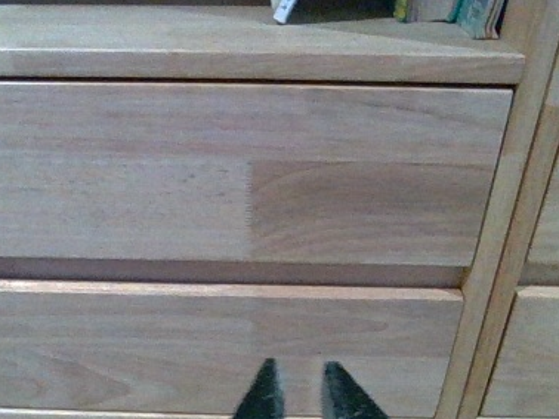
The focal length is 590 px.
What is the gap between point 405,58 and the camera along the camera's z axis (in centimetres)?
37.7

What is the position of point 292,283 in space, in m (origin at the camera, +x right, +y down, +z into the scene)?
(0.010, 0.058, 0.463)

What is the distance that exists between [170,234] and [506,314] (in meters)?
0.27

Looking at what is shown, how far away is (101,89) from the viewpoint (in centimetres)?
37.7

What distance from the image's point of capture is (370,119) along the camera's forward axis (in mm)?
391

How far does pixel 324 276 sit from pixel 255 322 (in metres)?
0.07

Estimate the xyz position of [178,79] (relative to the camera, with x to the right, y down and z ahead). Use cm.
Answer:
(-6.5, -8.3, 38.3)

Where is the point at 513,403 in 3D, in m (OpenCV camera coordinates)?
(0.206, 0.171, 0.519)

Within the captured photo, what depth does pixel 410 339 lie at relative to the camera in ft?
1.57

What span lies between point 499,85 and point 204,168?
19.8cm

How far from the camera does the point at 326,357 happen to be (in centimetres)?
48.5

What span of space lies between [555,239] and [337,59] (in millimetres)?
211

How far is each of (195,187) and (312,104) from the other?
0.10 metres

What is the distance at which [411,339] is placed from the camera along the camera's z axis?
0.48m

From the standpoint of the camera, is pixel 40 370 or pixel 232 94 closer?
pixel 232 94

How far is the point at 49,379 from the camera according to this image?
1.625ft

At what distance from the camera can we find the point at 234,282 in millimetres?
460

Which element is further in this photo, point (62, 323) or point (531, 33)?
point (62, 323)

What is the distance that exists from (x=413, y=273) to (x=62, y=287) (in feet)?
0.90

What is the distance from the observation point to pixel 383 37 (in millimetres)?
418
